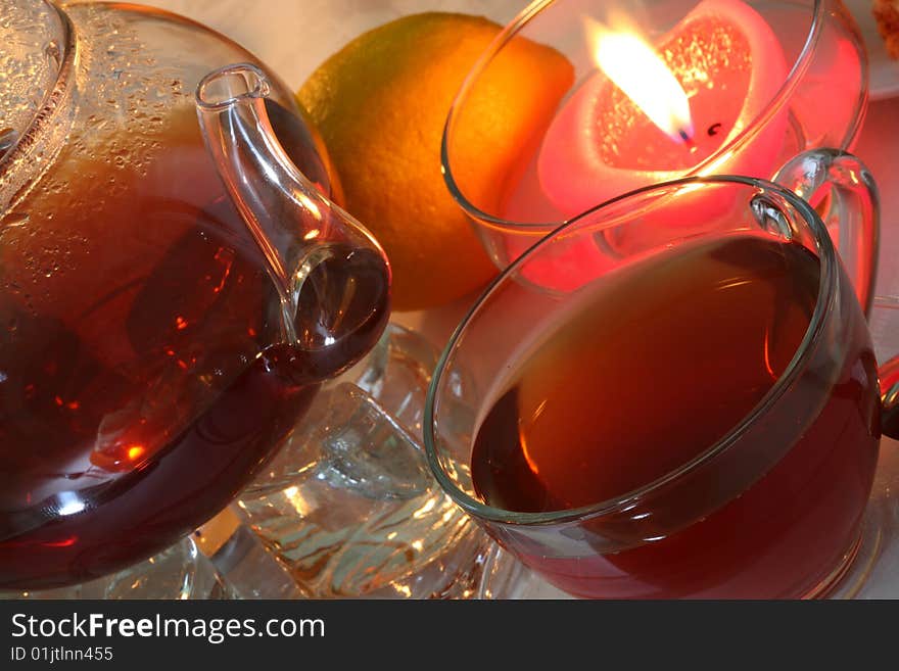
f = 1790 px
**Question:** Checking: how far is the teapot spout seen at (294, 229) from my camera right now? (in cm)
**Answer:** 32.2 centimetres.

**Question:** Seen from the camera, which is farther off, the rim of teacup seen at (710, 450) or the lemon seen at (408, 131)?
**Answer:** The lemon.

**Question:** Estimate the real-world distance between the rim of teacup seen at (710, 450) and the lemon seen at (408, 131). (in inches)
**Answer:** 6.3 inches.

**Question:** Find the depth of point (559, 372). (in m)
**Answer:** 0.343 metres.

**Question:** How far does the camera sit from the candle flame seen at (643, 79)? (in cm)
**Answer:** 40.5 centimetres.

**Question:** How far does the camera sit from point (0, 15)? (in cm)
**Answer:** 34.6 centimetres.

